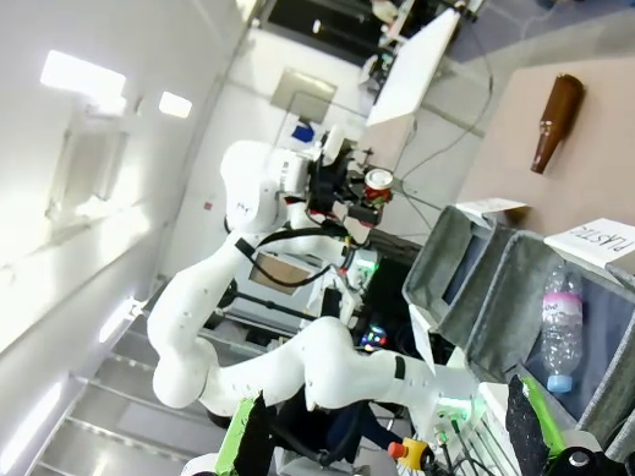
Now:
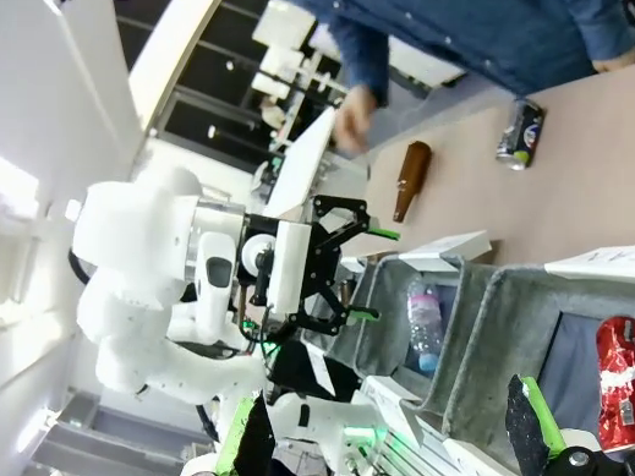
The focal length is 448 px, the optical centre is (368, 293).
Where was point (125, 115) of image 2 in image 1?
[225, 7]
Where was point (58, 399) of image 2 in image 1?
[145, 288]
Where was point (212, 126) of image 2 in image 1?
[317, 21]
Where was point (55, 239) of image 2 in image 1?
[146, 132]
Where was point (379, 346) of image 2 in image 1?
[498, 336]
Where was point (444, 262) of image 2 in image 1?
[607, 272]
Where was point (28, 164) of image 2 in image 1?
[114, 62]
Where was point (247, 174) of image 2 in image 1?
[355, 66]
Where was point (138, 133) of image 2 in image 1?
[240, 25]
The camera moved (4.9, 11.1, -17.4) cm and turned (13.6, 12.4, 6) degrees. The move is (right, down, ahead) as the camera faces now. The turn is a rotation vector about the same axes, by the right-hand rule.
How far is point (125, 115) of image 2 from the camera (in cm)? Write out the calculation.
Match in image 1: (225, 7)
Lens distortion: too large to triangulate
Depth by eye ≈ 410.8 cm
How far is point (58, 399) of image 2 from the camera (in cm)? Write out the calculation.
Match in image 1: (145, 288)
Lens distortion: too large to triangulate
Depth by eye ≈ 417.6 cm
